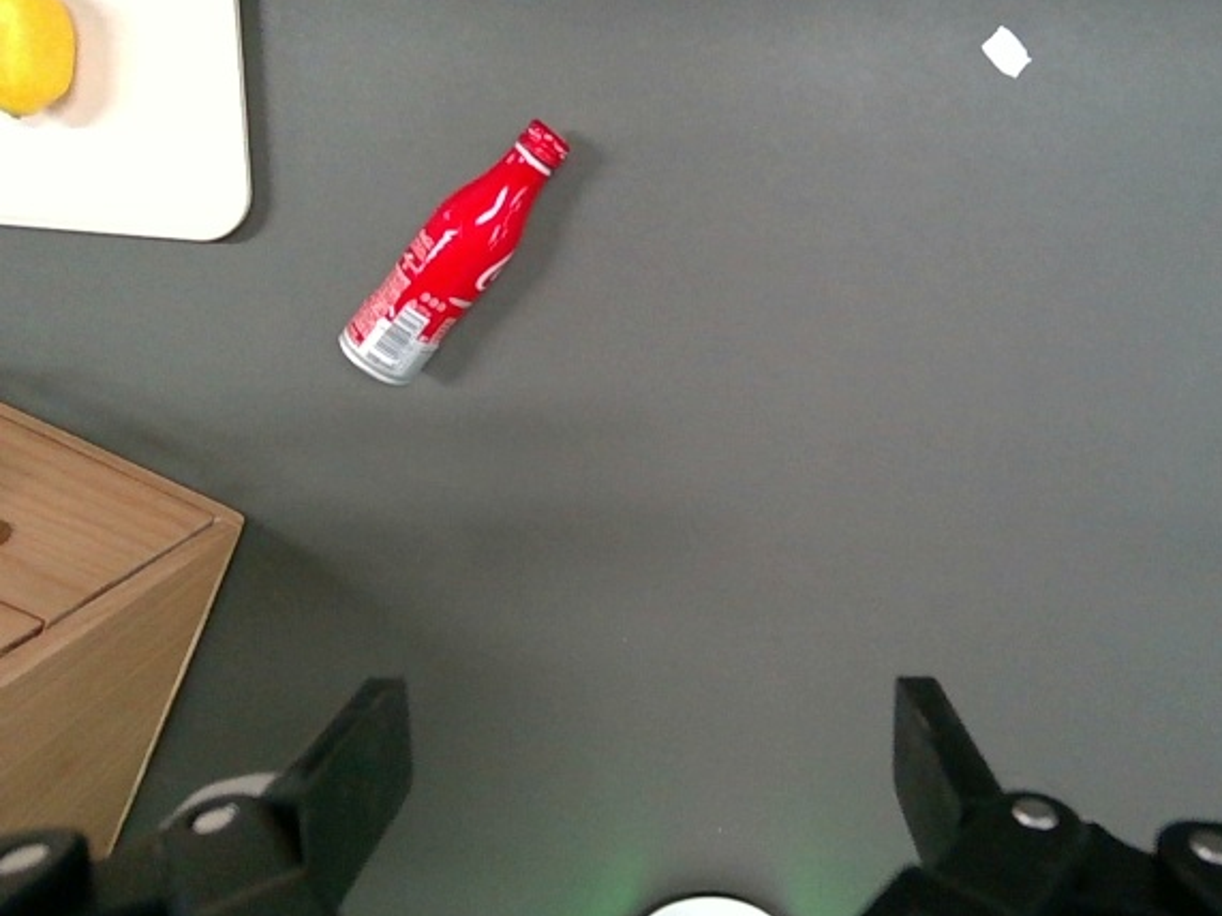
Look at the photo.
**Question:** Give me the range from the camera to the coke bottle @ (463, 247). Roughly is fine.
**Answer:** 49 cm.

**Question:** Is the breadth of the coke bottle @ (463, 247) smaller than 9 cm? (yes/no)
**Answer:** yes

